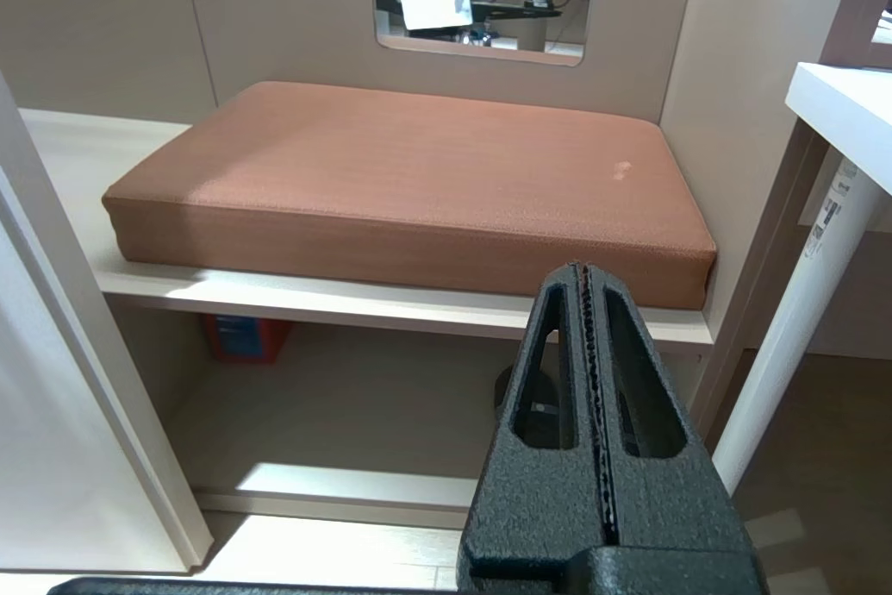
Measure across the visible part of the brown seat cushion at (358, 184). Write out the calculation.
True size ≈ 65.9 cm
Edge pixels: (138, 165), (700, 214)
Apparent size = sqrt((700 - 138)^2 + (214 - 165)^2) = 564 px
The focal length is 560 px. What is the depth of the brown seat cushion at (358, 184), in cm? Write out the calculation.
Distance from the camera = focal length * true size / apparent size = 560 * 65.9 / 564 = 65.4 cm
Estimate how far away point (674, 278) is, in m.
0.63
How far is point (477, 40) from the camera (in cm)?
90.0
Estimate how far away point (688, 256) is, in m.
0.62
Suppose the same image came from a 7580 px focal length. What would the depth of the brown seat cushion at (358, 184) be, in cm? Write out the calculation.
Distance from the camera = focal length * true size / apparent size = 7580 * 65.9 / 564 = 885.7 cm
